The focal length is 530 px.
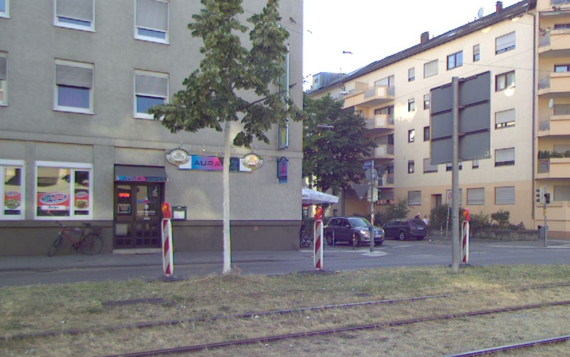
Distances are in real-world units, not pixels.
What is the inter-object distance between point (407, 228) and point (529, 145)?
1076cm

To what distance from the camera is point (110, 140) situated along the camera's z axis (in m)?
19.4

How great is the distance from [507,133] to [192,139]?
26.7m

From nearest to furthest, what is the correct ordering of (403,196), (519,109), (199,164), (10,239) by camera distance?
(10,239)
(199,164)
(519,109)
(403,196)

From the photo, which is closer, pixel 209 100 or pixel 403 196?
pixel 209 100

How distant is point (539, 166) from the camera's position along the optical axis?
34.7m

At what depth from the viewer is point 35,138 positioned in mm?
18563

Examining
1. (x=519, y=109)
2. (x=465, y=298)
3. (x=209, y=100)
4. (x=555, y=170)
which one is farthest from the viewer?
(x=519, y=109)

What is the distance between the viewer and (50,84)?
61.9ft

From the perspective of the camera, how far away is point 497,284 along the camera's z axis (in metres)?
9.31

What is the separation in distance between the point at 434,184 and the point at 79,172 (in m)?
31.1

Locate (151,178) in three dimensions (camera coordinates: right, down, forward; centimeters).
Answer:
(-478, 1, 2009)

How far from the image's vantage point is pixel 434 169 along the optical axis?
45.6 metres

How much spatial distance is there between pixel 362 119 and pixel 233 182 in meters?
29.4

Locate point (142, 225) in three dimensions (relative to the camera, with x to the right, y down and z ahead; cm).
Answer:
(-511, 165, 2009)

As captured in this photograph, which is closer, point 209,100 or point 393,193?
point 209,100

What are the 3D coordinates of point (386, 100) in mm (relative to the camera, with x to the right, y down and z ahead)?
(10091, -7425, 52521)

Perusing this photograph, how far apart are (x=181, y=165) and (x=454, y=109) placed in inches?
454

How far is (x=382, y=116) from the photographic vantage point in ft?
168

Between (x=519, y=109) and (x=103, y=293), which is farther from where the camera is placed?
(x=519, y=109)

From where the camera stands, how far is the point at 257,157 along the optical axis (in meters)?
21.7

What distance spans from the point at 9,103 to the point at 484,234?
28417mm

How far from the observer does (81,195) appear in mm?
19162
